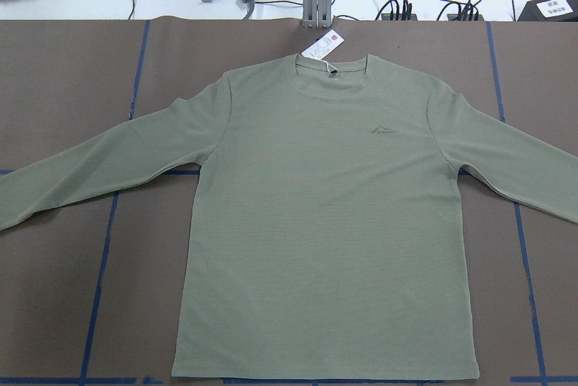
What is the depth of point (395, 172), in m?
0.90
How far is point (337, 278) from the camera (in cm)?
82.1
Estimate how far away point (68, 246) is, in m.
0.83
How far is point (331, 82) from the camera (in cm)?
97.3
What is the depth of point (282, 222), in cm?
85.7
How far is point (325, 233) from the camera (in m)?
0.85
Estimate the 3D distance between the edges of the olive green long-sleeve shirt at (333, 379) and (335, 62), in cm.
67.1
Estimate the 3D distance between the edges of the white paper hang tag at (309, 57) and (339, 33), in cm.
9.6
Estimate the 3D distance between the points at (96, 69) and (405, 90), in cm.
69.2
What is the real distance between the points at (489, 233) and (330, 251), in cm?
31.3
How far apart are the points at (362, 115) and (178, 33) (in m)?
0.48
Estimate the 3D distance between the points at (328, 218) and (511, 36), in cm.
63.1
